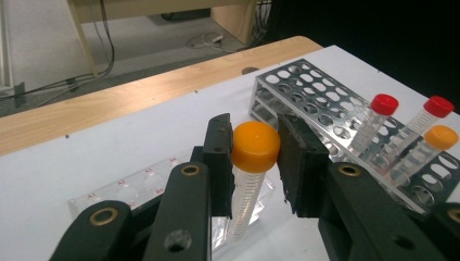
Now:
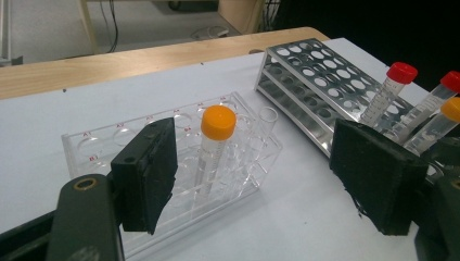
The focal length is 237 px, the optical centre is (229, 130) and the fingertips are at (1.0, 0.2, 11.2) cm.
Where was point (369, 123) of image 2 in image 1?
[358, 149]
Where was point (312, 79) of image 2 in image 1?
[302, 107]
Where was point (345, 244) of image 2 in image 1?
out of view
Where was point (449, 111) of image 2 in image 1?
[430, 139]
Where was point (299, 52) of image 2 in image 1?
[288, 77]
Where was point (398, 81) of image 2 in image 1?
[381, 113]
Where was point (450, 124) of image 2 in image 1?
[434, 150]
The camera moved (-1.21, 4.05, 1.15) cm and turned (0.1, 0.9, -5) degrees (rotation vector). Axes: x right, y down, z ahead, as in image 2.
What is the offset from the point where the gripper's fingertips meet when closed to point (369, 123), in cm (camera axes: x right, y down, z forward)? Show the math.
Same point in image 1: (358, 149)
Lens distortion: small
Without the rotation = (358, 149) rotated by (-0.1, -0.9, 5) degrees = (351, 160)
Shift in y = 160 - 123 = 37 px
Pixels from centre = 160 - 130 = 30 px
Depth = (focal length · move down - pixels from centre · move ahead) / shift = (237 · 4.05 - 30 · 1.15) / 37 = (959.85 - 34.5) / 37 = 925.35 / 37 = 25.0 cm
Right of the camera = (x - centre x) · depth / focal length = (369 - 229) · 25.0 / 237 = 14.8 cm
Down from the camera = (y - centre y) · depth / focal length = (123 - 130) · 25.0 / 237 = -0.7 cm
From the fingertips = (right, down, depth) - fingertips = (14.8, -0.7, 25.0) - (1.0, 0.2, 11.2) = (13.8, -0.9, 13.8) cm
Between the fingers? no
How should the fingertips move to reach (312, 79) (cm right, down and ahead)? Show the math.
Same point in image 1: (302, 107)
Lens distortion: small
Without the rotation = (302, 107) rotated by (-0.1, -0.9, 5) degrees = (300, 114)
Shift in y = 114 - 79 = 35 px
Pixels from centre = 114 - 130 = -16 px
Depth = (focal length · move down - pixels from centre · move ahead) / shift = (237 · 4.05 - (-16) · 1.15) / 35 = (959.85 - (-18.4)) / 35 = 978.25 / 35 = 27.9 cm
Right of the camera = (x - centre x) · depth / focal length = (312 - 229) · 27.9 / 237 = 9.8 cm
Down from the camera = (y - centre y) · depth / focal length = (79 - 130) · 27.9 / 237 = -6.0 cm
From the fingertips = (right, down, depth) - fingertips = (9.8, -6.0, 27.9) - (1.0, 0.2, 11.2) = (8.8, -6.2, 16.7) cm
Between the fingers? no
